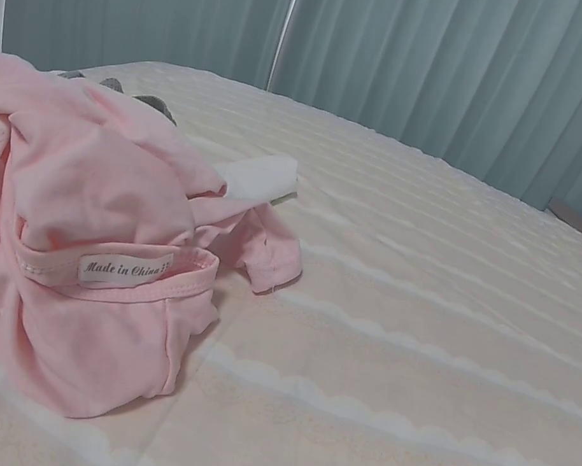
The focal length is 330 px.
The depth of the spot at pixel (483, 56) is 41 in.
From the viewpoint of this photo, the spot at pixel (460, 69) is 43 in away.
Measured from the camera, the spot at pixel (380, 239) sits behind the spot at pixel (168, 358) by 8 in.
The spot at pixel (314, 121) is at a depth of 34 in.
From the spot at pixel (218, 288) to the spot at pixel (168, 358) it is 3 in.
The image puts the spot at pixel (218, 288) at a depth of 9 in.
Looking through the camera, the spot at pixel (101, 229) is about 6 in away.
